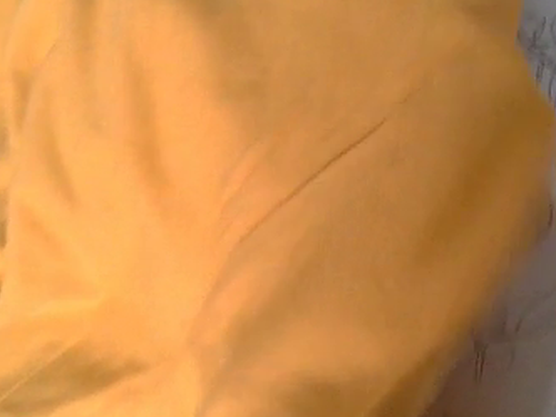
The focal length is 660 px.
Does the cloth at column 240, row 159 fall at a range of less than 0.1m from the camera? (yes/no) No.
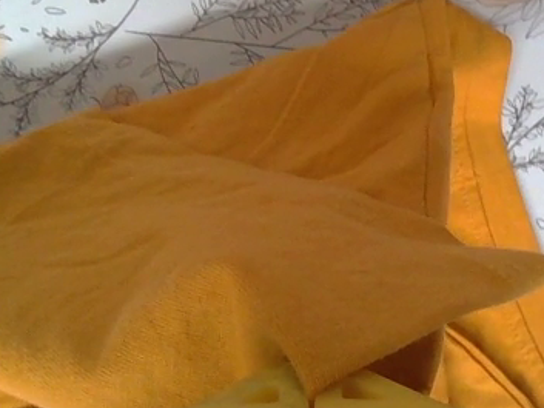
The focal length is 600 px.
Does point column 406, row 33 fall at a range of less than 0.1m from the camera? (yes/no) No.
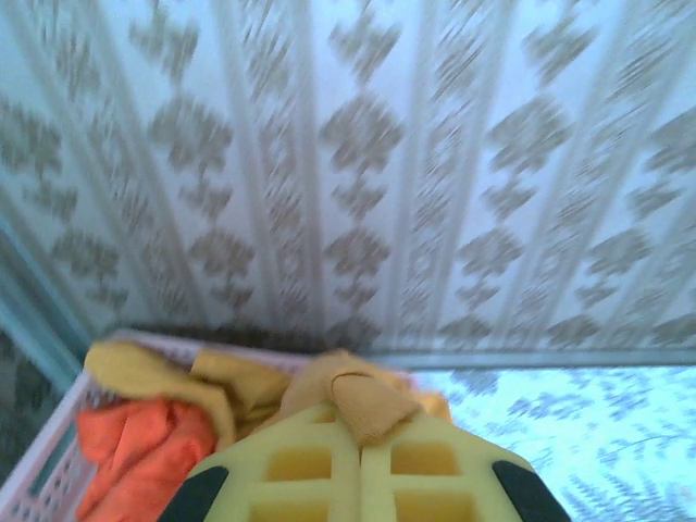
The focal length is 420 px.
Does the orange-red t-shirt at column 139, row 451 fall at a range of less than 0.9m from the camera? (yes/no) Yes.
